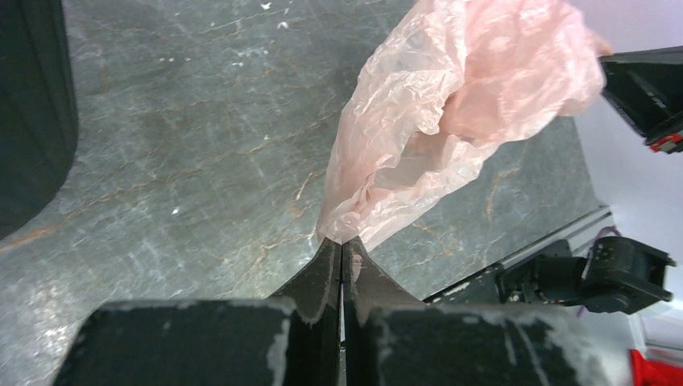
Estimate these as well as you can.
[request] How long would a straight line from the spot at (175,173) to the spot at (75,305) be, in m?
[reply] about 0.116m
[request] The spot at (175,225) and the spot at (269,18): how much farther off is the second one, in m?
[reply] about 0.074m
[request] At what distance from the camera does the spot at (34,297) appear, in m?
[reply] about 0.230m
